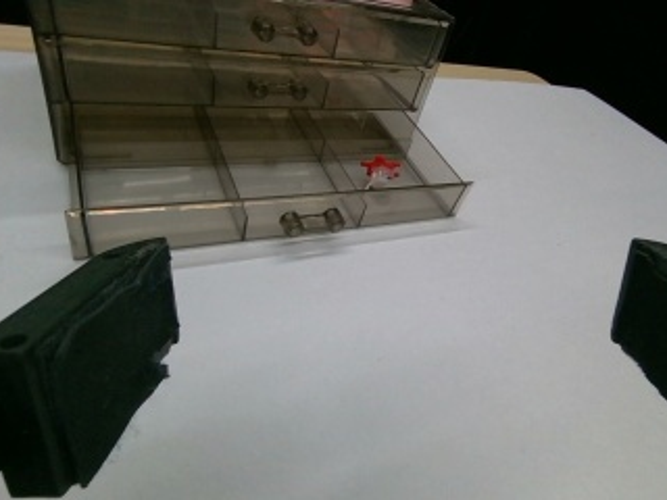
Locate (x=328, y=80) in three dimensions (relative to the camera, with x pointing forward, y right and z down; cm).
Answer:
(28.4, -0.3, -10.7)

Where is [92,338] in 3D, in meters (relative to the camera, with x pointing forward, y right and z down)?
(0.068, -0.035, 0.013)

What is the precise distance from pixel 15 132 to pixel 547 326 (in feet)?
1.071

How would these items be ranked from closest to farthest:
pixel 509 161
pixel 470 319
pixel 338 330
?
1. pixel 338 330
2. pixel 470 319
3. pixel 509 161

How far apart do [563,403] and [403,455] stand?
0.308ft

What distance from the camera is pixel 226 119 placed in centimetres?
32.5

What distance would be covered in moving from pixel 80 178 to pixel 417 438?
210mm

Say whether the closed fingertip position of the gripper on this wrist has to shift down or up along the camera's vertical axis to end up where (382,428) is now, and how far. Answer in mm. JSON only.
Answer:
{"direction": "down", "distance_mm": 72}

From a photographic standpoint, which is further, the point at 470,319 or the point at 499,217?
the point at 499,217

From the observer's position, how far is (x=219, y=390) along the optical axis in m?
0.185

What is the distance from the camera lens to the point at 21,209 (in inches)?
9.06

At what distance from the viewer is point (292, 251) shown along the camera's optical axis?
0.251m

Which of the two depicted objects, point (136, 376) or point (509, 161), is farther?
point (509, 161)

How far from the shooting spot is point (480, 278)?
0.271 m

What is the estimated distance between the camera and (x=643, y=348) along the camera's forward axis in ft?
0.264

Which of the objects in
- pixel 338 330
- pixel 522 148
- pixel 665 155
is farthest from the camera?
pixel 665 155

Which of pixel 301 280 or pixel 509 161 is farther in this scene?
pixel 509 161

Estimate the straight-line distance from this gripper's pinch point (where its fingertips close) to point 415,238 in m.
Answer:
0.178

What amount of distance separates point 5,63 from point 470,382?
1.183ft

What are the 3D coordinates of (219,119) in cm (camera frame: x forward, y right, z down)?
(32.3, -7.9, -9.1)

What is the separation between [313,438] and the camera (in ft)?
0.584

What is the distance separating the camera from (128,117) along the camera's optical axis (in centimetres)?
29.9

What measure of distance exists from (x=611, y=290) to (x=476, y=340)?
0.426 feet

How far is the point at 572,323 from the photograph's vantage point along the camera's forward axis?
10.26 inches

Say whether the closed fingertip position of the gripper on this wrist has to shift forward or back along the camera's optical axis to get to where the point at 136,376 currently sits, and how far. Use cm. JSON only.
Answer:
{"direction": "back", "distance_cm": 3.1}

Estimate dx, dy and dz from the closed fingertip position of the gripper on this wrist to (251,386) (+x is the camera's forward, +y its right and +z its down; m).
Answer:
(0.078, -0.051, 0.054)

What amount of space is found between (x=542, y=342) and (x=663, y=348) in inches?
7.12
